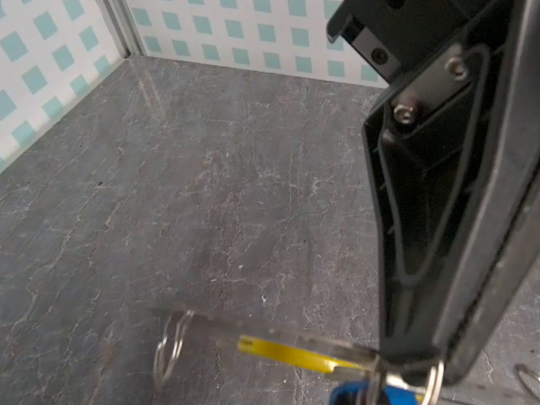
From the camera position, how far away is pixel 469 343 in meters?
0.06

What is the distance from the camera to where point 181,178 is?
556 millimetres

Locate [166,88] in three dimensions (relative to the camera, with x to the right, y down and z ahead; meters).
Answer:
(-0.158, -0.175, 0.699)

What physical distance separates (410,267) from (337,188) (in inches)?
16.74

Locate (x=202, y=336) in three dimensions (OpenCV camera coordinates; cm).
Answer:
(-5.8, 11.9, 41.0)

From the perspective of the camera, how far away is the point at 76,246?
1.675 feet

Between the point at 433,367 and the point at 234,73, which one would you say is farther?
the point at 234,73

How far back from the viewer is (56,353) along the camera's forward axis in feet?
1.41

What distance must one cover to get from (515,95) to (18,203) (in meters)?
0.61

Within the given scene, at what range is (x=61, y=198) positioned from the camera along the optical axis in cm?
56.5

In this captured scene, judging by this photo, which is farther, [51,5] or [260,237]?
[51,5]

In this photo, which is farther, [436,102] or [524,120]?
[436,102]

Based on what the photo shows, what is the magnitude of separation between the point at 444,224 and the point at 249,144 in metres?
0.52

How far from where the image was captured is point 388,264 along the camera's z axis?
89 millimetres

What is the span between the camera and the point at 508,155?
6.8 centimetres

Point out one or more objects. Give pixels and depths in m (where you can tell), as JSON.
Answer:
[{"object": "dark grey marbled bench", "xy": [89, 214], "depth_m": 0.539}, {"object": "yellow segment", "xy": [294, 355]}]

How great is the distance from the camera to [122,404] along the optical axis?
386mm

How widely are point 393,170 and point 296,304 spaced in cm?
32.4
